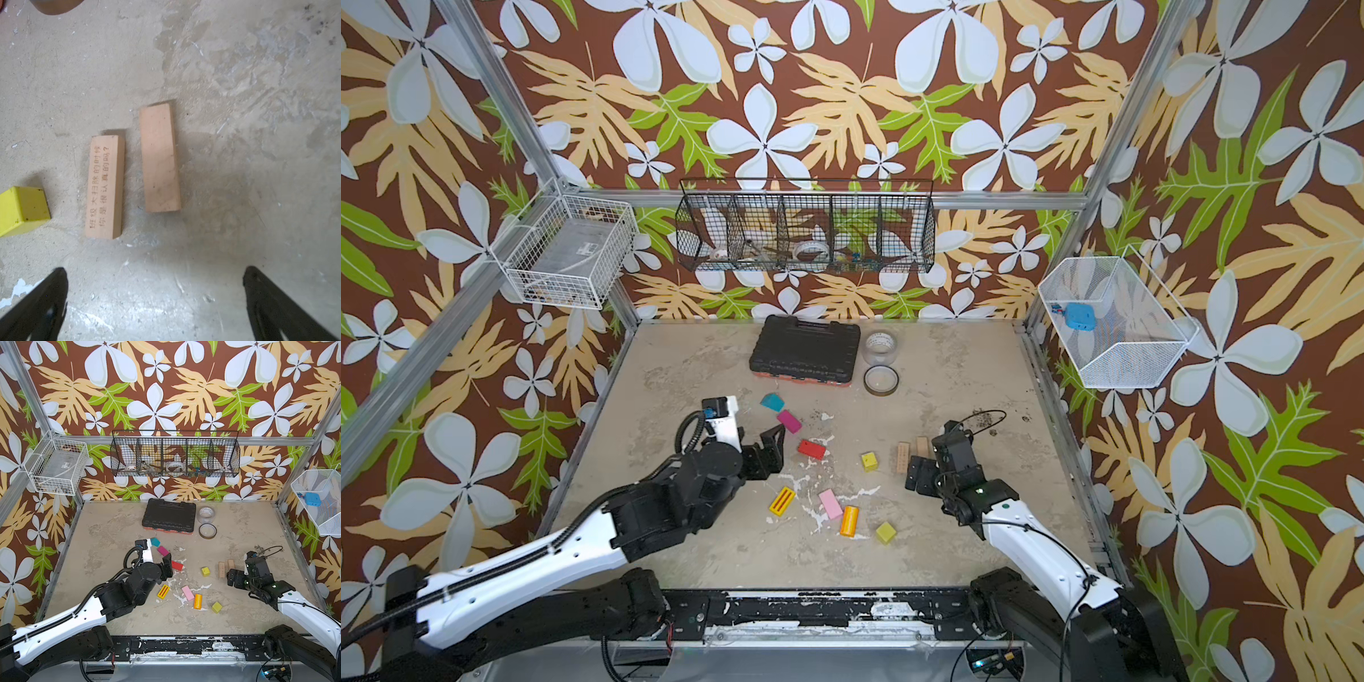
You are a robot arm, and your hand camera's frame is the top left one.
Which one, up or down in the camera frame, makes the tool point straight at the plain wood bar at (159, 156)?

up

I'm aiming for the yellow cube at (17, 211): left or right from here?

left

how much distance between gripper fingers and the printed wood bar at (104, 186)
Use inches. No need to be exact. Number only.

3

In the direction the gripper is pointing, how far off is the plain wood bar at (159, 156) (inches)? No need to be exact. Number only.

3

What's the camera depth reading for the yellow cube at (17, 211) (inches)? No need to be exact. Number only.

6

